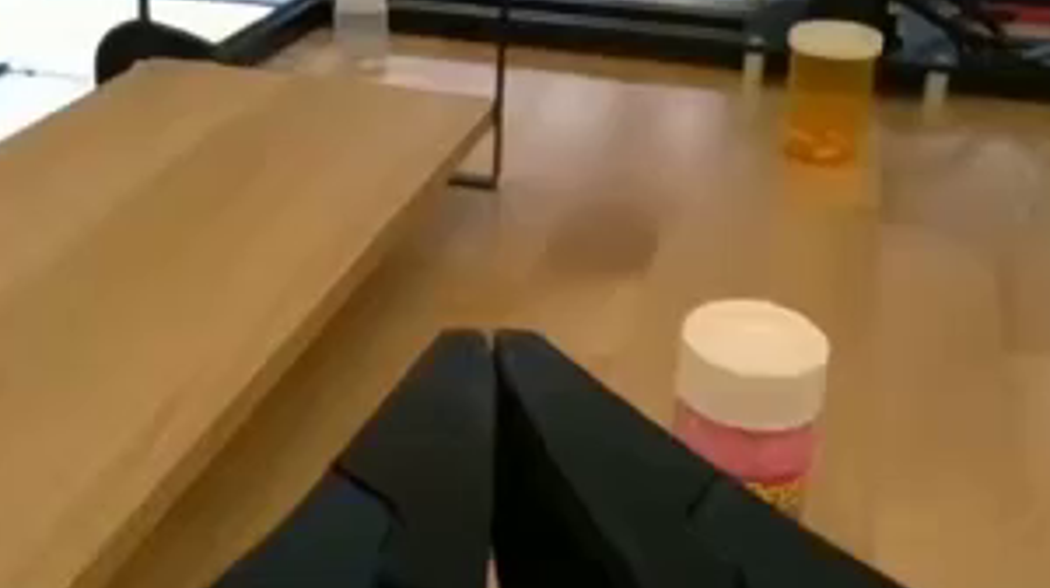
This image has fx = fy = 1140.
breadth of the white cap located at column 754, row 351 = 0.037 metres.
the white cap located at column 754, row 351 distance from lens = 0.299 metres.
